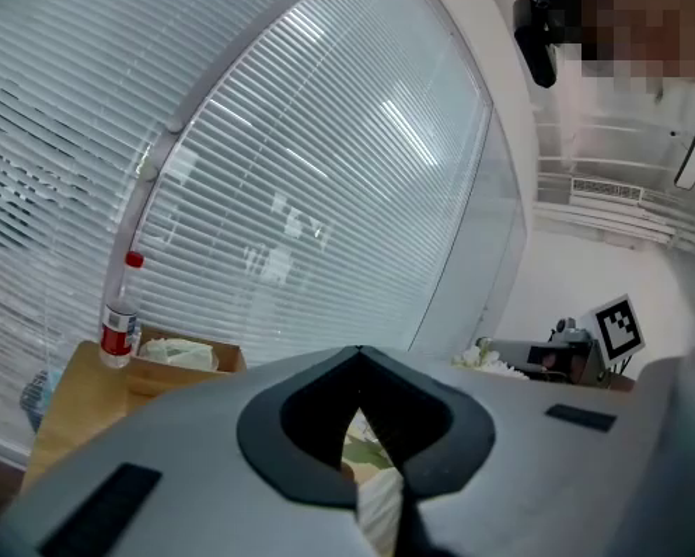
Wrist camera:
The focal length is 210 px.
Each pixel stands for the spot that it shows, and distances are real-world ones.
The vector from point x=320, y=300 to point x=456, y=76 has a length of 112.8 centimetres.
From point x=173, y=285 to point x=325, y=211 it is 39.4 centimetres.
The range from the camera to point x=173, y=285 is 37.7 centimetres.
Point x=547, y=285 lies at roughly 203.4 centimetres from the camera.
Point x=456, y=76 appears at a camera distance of 62.9 centimetres.
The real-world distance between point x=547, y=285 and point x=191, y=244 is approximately 325.1 centimetres.
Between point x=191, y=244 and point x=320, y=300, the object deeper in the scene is point x=320, y=300.
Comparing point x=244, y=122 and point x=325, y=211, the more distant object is point x=325, y=211.
